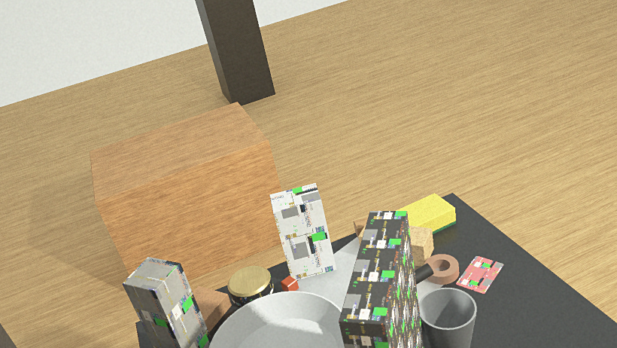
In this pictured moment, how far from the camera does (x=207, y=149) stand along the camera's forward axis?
2261mm

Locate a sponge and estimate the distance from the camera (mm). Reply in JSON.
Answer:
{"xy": [430, 213], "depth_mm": 1131}

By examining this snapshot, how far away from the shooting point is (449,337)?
2.728 ft

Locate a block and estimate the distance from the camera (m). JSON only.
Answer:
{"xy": [290, 284], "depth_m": 1.057}

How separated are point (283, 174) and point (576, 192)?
1.409 m

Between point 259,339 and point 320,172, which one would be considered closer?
point 259,339

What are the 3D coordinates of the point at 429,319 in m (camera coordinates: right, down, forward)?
(0.194, 0.232, 0.897)

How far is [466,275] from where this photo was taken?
3.349ft

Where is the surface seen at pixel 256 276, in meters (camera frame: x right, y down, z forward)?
(-0.100, 0.197, 1.077)

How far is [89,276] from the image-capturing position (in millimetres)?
2544

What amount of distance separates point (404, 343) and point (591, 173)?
211.5 centimetres

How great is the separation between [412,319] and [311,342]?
0.806 feet

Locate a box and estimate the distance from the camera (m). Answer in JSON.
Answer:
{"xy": [303, 231], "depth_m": 1.042}

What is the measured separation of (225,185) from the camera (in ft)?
7.375

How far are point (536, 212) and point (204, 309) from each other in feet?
5.663

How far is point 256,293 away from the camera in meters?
1.043

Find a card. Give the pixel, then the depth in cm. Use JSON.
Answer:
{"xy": [479, 274], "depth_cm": 101.6}

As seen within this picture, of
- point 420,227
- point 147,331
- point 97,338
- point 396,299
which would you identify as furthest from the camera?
point 97,338

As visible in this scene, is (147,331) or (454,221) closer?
(147,331)

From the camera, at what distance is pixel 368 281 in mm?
641

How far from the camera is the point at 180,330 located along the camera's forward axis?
2.938 ft
